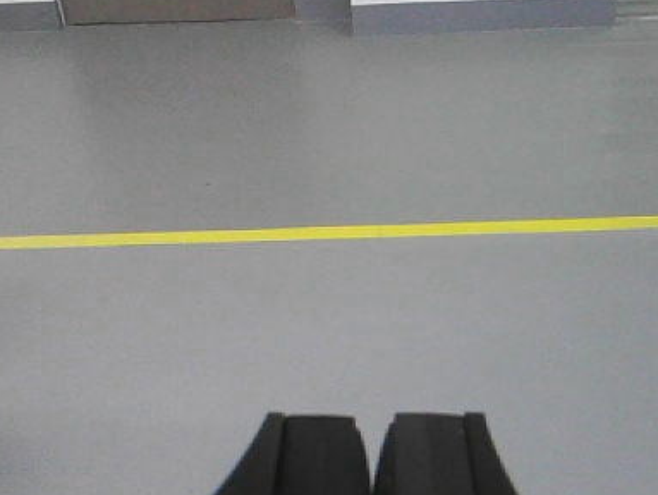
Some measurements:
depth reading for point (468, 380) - 1.45 meters
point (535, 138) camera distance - 2.26 meters
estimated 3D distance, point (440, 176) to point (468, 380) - 0.79 meters
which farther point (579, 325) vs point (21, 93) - point (21, 93)
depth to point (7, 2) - 3.42 meters
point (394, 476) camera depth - 0.12 meters
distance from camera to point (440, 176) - 2.13 meters
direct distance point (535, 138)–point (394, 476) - 2.24 meters
